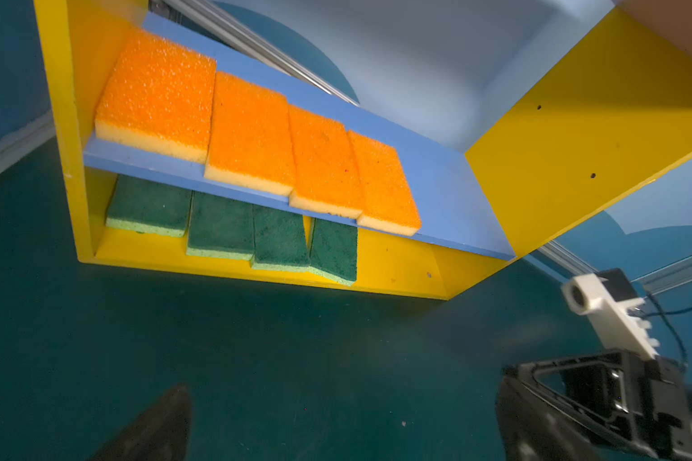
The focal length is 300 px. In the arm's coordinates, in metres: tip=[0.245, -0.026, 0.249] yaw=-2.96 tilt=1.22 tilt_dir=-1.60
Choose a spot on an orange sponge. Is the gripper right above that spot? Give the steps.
Orange sponge: at (153, 113)
Going straight down, the gripper lands at: (198, 460)
Gap right in the image: about -0.110 m
Gap up in the image: about 0.178 m
Image right, in the arm's axes = (cos(yaw), sin(yaw)) = (cos(-2.96), sin(-2.96)) = (-0.984, -0.181)
Image up, in the arm's axes = (-sin(yaw), cos(yaw)) = (0.181, -0.984)
Move = gap right * image right + gap up * image up = -0.110 * (-0.984, -0.181) + 0.178 * (0.181, -0.984) = (0.140, -0.155) m
New position = tip + move = (0.245, -0.026) + (0.140, -0.155) = (0.385, -0.181) m
Length of the move = sqrt(0.140^2 + (-0.155)^2) = 0.209 m
Lined up (within 0.02 m)? 0.209 >= 0.02, so no
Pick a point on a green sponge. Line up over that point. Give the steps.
Green sponge: at (222, 218)
Going straight down, the gripper lands at: (198, 460)
Gap right in the image: about -0.038 m, ignoring height (the point only appears right of the landing spot because of the viewpoint)
Gap up in the image: about 0.207 m
Image right, in the arm's axes = (cos(yaw), sin(yaw)) = (cos(-2.96), sin(-2.96)) = (-0.984, -0.181)
Image up, in the arm's axes = (-sin(yaw), cos(yaw)) = (0.181, -0.984)
Move = gap right * image right + gap up * image up = -0.038 * (-0.984, -0.181) + 0.207 * (0.181, -0.984) = (0.075, -0.197) m
New position = tip + move = (0.245, -0.026) + (0.075, -0.197) = (0.320, -0.223) m
Length of the move = sqrt(0.075^2 + (-0.197)^2) = 0.211 m
Lined up before moving (within 0.02 m)? 0.211 >= 0.02, so no
